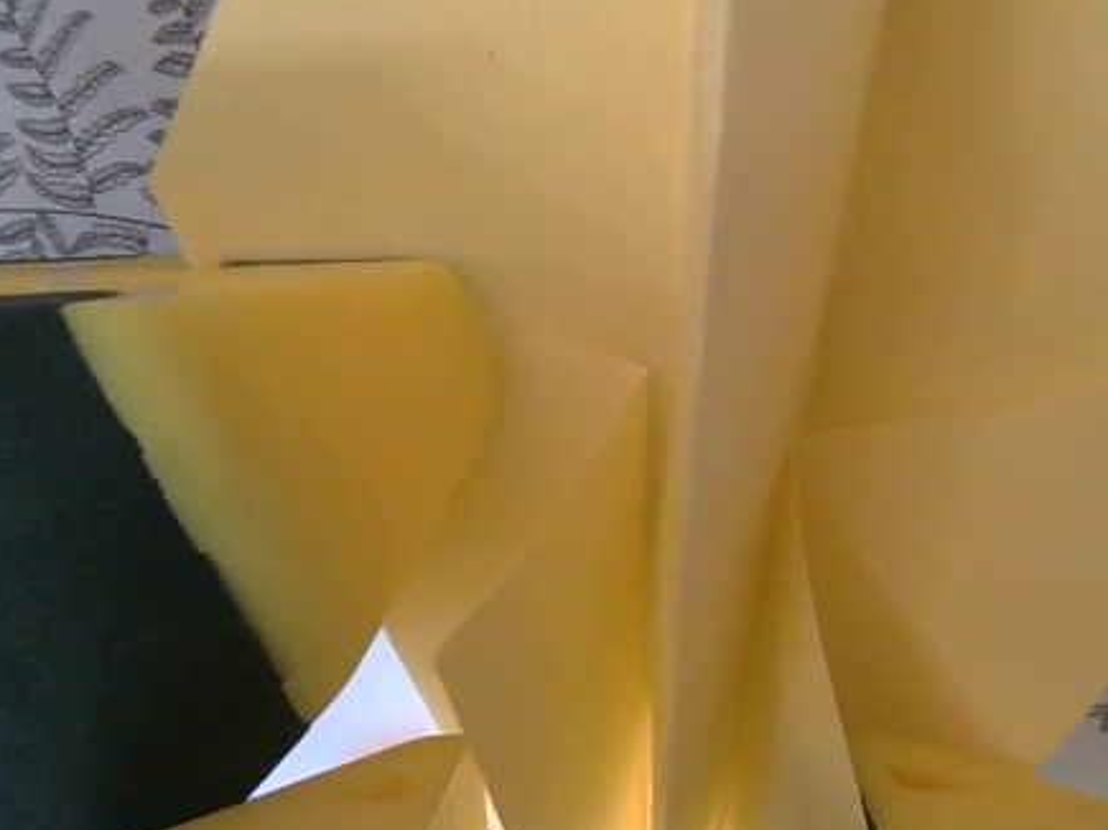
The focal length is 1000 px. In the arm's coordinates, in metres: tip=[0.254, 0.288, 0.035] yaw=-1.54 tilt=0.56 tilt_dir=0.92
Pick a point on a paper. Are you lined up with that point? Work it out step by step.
Paper: at (1086, 169)
Going straight down, the gripper lands at: (650, 771)
Error right in the picture: about 0.037 m
Error up in the picture: about 0.056 m
Picture right, in the arm's axes = (cos(yaw), sin(yaw)) = (cos(-1.54), sin(-1.54)) = (0.031, -1.000)
Picture up, in the arm's axes = (-sin(yaw), cos(yaw)) = (1.000, 0.031)
Move = error right * picture right + error up * picture up = 0.037 * (0.031, -1.000) + 0.056 * (1.000, 0.031) = (0.057, -0.035) m
Target = tip + move = (0.254, 0.288) + (0.057, -0.035) = (0.311, 0.253) m
Length of the move = sqrt(0.057^2 + (-0.035)^2) = 0.067 m
Lined up (within 0.02 m)? 0.067 >= 0.02, so no
